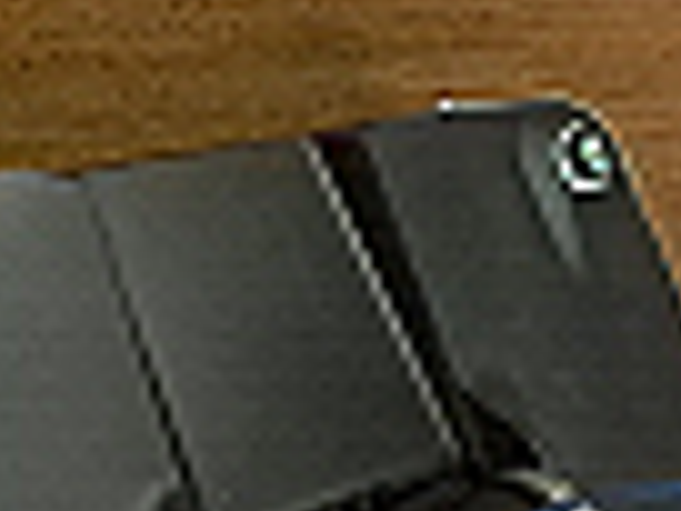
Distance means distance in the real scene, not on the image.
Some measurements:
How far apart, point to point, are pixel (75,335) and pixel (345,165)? 24.0 cm.
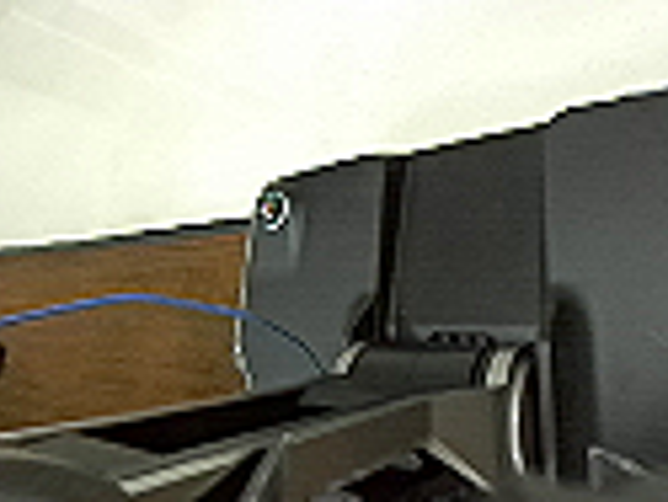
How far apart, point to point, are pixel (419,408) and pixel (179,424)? 14.7 cm.
